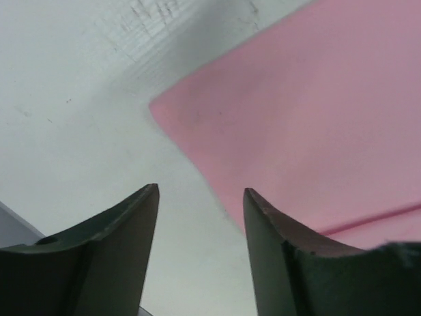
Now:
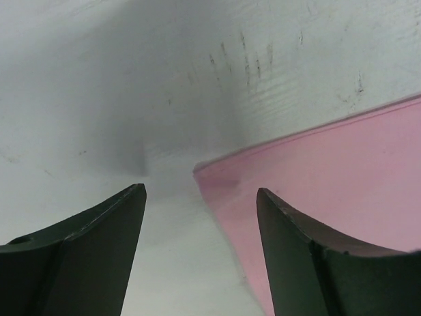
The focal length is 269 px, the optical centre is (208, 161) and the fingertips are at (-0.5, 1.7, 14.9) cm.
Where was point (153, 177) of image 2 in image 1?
[122, 116]
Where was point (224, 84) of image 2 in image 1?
[149, 28]
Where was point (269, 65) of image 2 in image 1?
[175, 5]
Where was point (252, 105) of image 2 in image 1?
[175, 41]
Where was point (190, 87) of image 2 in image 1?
[126, 35]
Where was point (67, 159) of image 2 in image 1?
[60, 107]
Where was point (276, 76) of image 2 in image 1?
[183, 13]
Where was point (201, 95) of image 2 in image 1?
[135, 39]
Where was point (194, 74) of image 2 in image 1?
[125, 24]
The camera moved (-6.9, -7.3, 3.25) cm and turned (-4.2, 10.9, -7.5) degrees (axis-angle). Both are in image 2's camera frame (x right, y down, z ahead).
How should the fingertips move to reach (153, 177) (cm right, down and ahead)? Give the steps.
Match in image 1: (122, 116)
Lens distortion: small
With the camera's turn undone = (122, 116) rotated by (4.2, -10.9, 7.5) degrees = (68, 75)
Disparity in y = 75 - 177 = -102 px
Pixels from centre = 75 - 161 = -86 px
Depth = (focal length × move down - pixels from centre × move ahead) / disparity = (269 × (-7.3) - (-86) × 3.25) / (-102) = (-1963.7 - (-279.5)) / (-102) = -1684.2 / (-102) = 16.5 cm
Right of the camera = (x - centre x) × depth / focal length = (153 - 208) × 16.5 / 269 = -3.4 cm
Down from the camera = (y - centre y) × depth / focal length = (177 - 161) × 16.5 / 269 = 1.0 cm
From the fingertips = (right, down, depth) - fingertips = (-3.4, 1.0, 16.5) - (-0.5, 1.7, 14.9) = (-2.9, -0.7, 1.6) cm
Would the fingertips close on that exact spot? maybe
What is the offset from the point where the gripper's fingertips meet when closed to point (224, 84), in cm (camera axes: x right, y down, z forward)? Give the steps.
Match in image 1: (149, 28)
Lens distortion: small
With the camera's turn undone = (149, 28) rotated by (4.2, -10.9, 7.5) degrees = (110, -17)
Disparity in x = 110 - 224 = -114 px
Pixels from centre = 110 - 208 = -98 px
Depth = (focal length × move right - pixels from centre × move ahead) / disparity = (269 × (-6.9) - (-98) × 3.25) / (-114) = (-1856.1 - (-318.5)) / (-114) = -1537.6 / (-114) = 13.5 cm
Right of the camera = (x - centre x) × depth / focal length = (224 - 208) × 13.5 / 269 = 0.8 cm
Down from the camera = (y - centre y) × depth / focal length = (84 - 161) × 13.5 / 269 = -3.9 cm
From the fingertips = (right, down, depth) - fingertips = (0.8, -3.9, 13.5) - (-0.5, 1.7, 14.9) = (1.3, -5.6, -1.4) cm
Would the fingertips close on that exact spot? no
